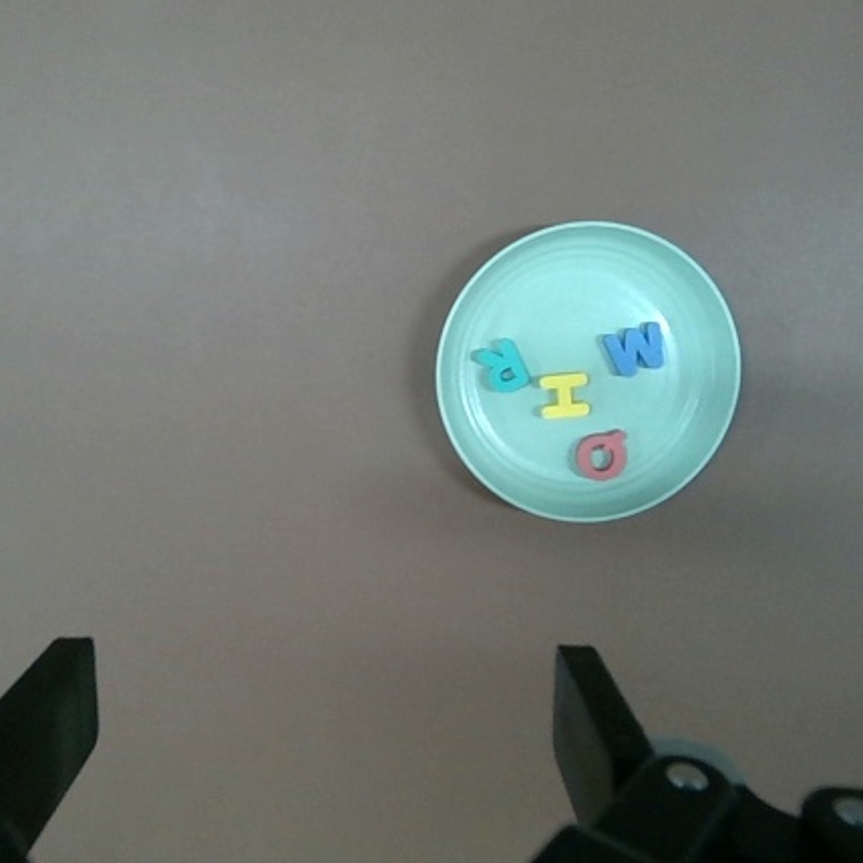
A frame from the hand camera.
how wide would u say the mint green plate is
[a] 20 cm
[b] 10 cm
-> a
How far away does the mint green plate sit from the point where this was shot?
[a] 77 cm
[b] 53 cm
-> b
